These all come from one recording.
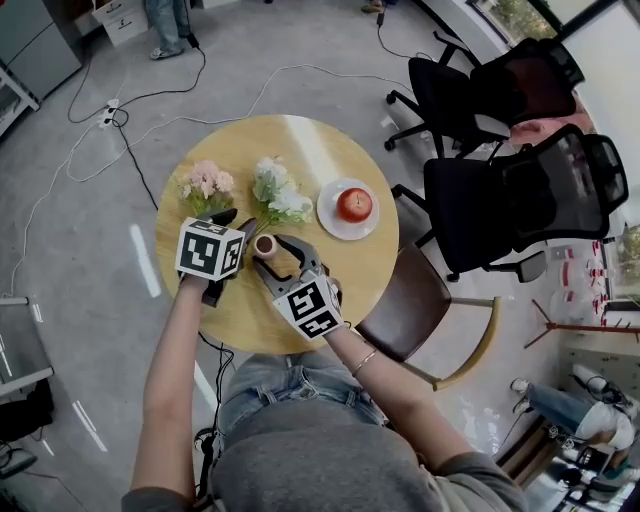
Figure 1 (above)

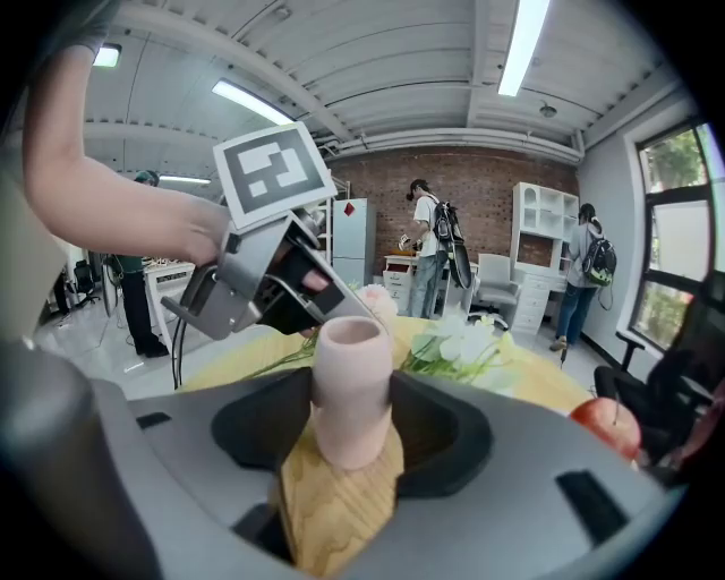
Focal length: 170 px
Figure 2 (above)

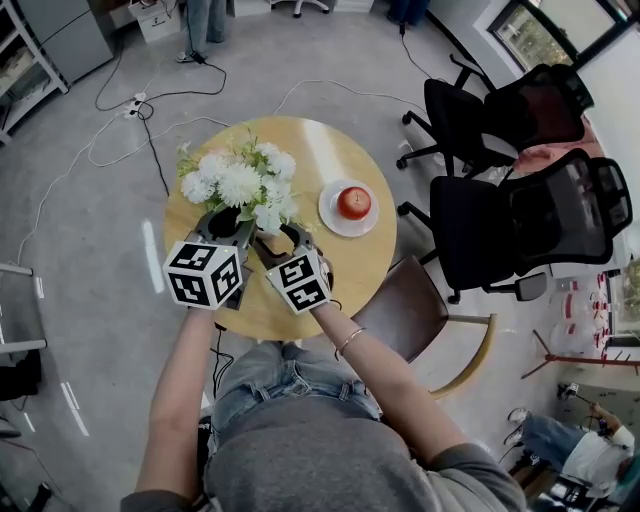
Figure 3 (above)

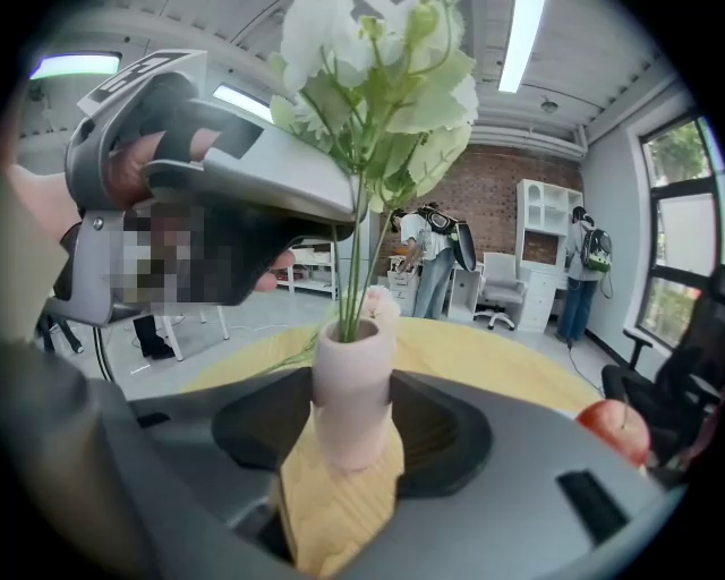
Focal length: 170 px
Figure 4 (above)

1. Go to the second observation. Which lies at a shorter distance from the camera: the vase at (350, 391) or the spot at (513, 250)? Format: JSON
{"value": "vase at (350, 391)"}
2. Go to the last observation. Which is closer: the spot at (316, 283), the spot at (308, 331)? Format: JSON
{"value": "spot at (308, 331)"}
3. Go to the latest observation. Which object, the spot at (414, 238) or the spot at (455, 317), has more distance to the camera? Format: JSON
{"value": "spot at (455, 317)"}
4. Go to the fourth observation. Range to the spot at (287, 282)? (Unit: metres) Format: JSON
{"value_m": 3.15}
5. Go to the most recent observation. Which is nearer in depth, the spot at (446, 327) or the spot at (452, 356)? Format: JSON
{"value": "spot at (452, 356)"}
